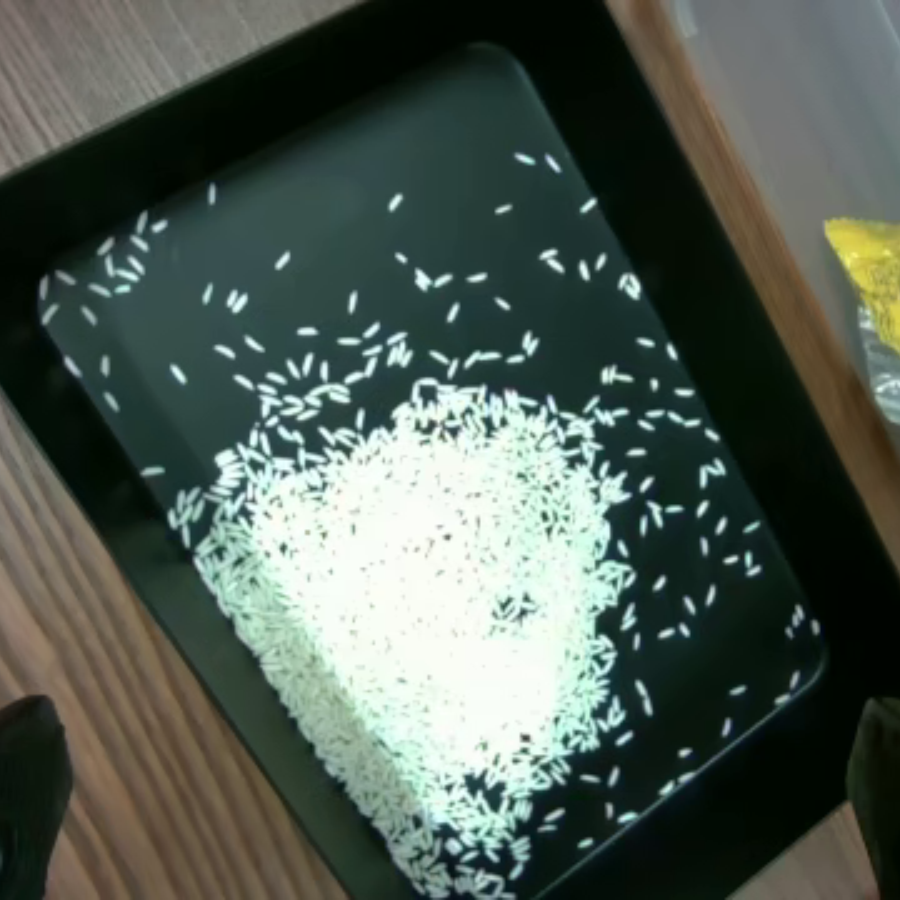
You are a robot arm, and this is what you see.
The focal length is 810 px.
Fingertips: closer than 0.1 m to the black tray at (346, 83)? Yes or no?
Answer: no
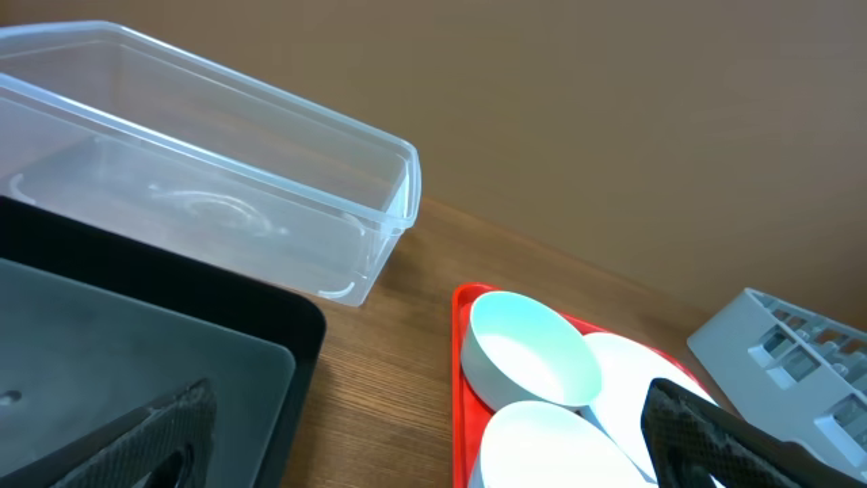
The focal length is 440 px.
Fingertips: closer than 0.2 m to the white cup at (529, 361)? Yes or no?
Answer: no
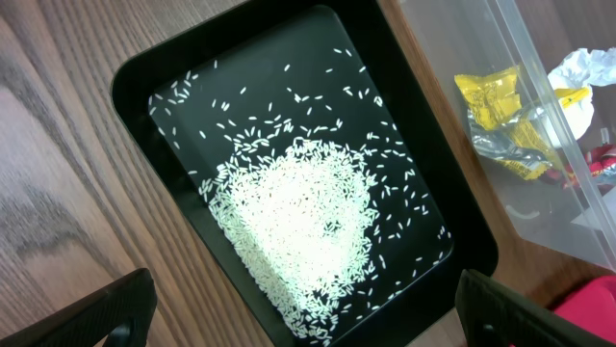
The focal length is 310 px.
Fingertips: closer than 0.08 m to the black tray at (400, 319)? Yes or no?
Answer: no
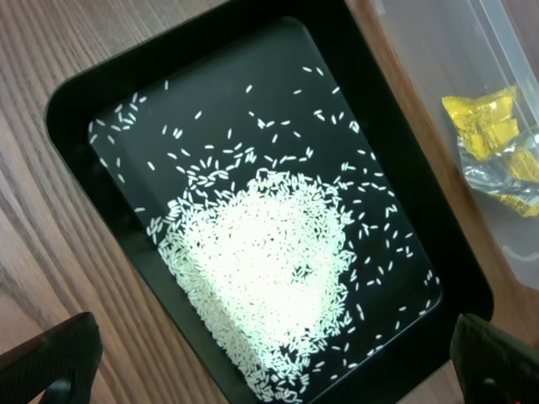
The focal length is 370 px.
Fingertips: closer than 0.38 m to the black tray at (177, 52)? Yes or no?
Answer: yes
